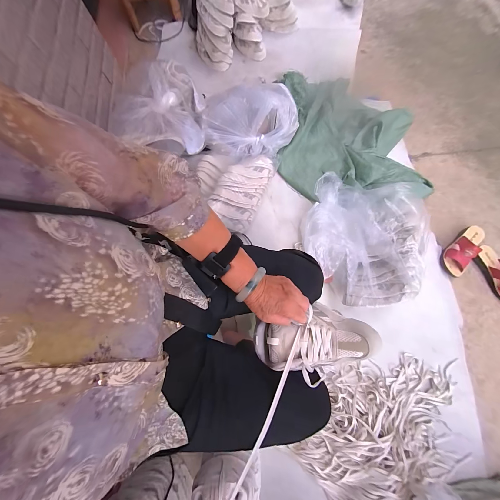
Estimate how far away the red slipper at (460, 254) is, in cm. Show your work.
Edges: (480, 227), (445, 270)
Physical span across the view ≈ 20.9 cm
Apparent span = √((480 − 445)² + (270 − 227)²) = 55 px
Focal length ≈ 210 px
Depth = focal length × physical span / apparent span = 210 × 20.9 / 55 = 79.8 cm
